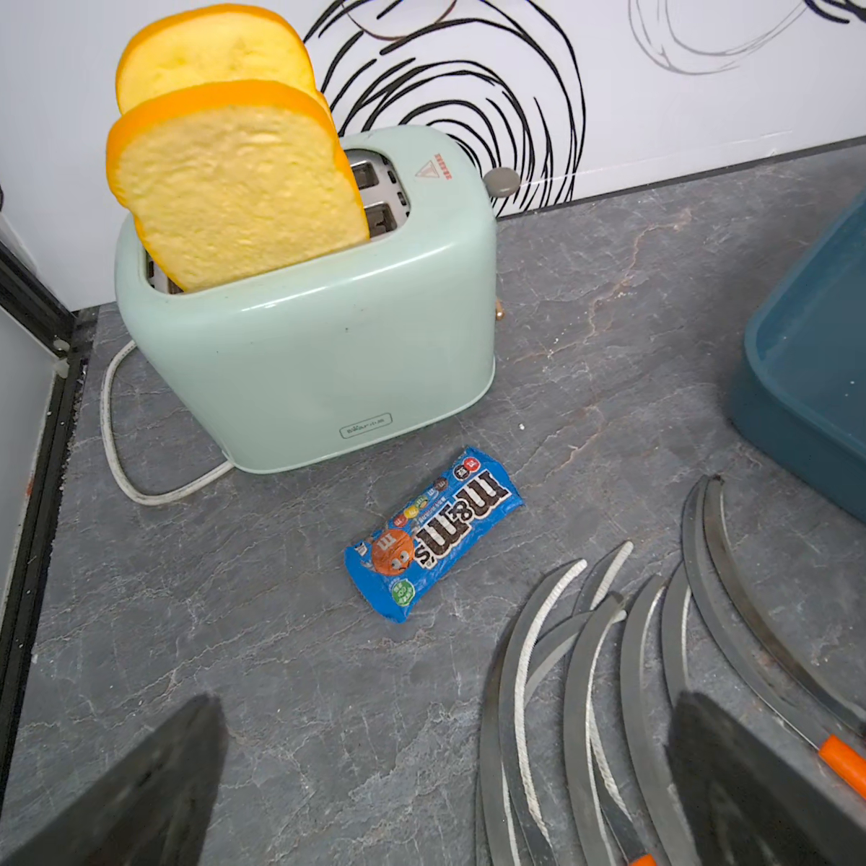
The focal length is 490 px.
The distance separating the toaster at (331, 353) from the fingertips is 22.5 cm.
